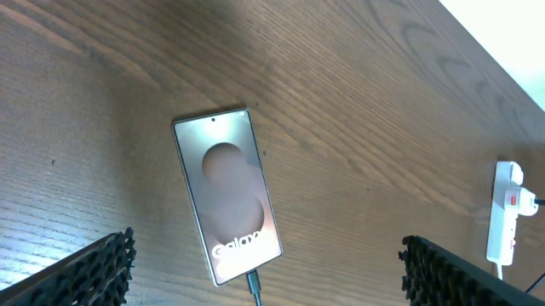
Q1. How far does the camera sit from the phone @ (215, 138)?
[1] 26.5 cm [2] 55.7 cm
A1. 1

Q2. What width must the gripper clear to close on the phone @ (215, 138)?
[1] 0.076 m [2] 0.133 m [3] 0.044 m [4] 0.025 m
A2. 1

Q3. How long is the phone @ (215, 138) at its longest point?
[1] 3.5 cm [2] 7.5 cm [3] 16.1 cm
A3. 3

